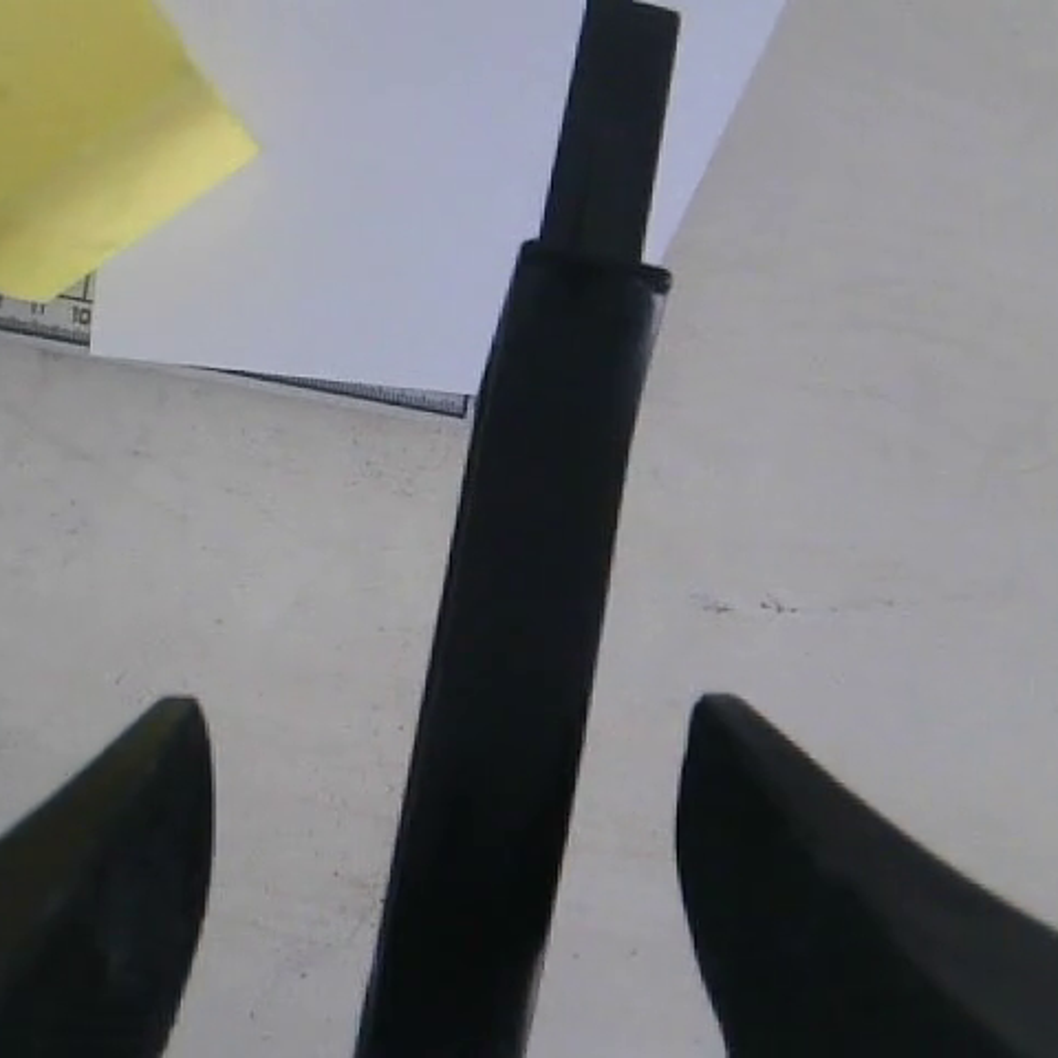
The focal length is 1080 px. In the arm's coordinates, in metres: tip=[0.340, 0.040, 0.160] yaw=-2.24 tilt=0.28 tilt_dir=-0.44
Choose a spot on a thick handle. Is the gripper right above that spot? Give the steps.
Thick handle: at (534, 620)
Where the gripper would land: (447, 772)
Gap right in the image ≈ 0.009 m
Gap up in the image ≈ 0.021 m
Image right, in the arm's axes = (cos(yaw), sin(yaw)) = (cos(-2.24), sin(-2.24)) = (-0.620, -0.784)
Image up, in the arm's axes = (-sin(yaw), cos(yaw)) = (0.784, -0.620)
Move = gap right * image right + gap up * image up = 0.009 * (-0.620, -0.784) + 0.021 * (0.784, -0.620) = (0.011, -0.020) m
Target = tip + move = (0.340, 0.040) + (0.011, -0.020) = (0.351, 0.020) m
Distance to move = sqrt(0.011^2 + (-0.020)^2) = 0.023 m
Lined up (within 0.02 m)? 0.023 >= 0.02, so no
